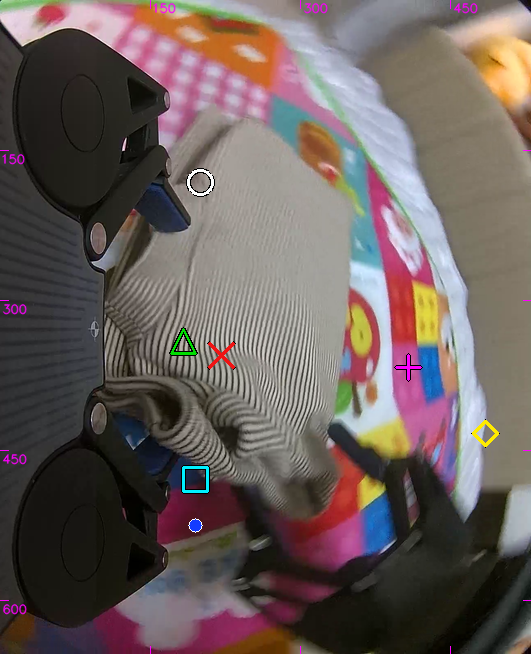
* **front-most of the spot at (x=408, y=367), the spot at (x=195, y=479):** the spot at (x=195, y=479)
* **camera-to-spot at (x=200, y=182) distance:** 17.9 centimetres
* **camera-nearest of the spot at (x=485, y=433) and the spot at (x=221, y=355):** the spot at (x=221, y=355)
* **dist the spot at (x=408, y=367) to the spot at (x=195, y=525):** 34.8 centimetres
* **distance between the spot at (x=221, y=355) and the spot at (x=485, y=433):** 94.0 centimetres
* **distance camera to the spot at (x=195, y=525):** 18.4 centimetres
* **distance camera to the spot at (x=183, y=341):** 16.5 centimetres
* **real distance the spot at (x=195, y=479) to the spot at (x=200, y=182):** 19.7 centimetres
